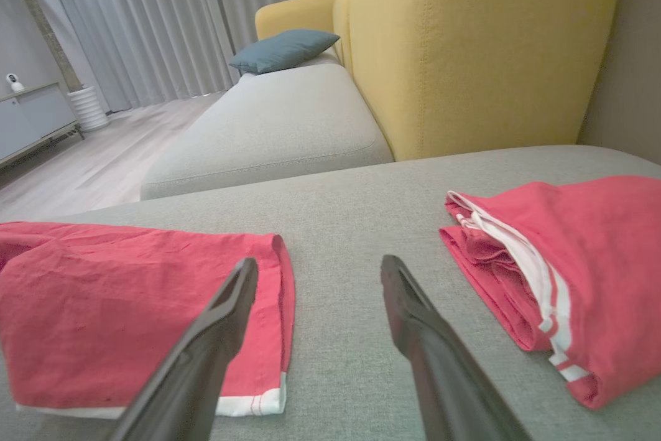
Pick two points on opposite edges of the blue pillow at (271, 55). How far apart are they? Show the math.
Physical size ~ 52.8 cm
Edges: (238, 68), (331, 33)
Apparent size = sqrt((331 - 238)**2 + (68 - 33)**2) = 99 px
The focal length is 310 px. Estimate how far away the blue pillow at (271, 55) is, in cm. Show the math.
Depth = focal length * physical size / apparent size = 310 * 52.8 / 99 = 165.3 cm
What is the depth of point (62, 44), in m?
2.978
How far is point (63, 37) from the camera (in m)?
3.019
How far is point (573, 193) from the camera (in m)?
0.257
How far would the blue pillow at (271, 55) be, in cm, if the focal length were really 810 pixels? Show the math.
Depth = focal length * physical size / apparent size = 810 * 52.8 / 99 = 432.0 cm
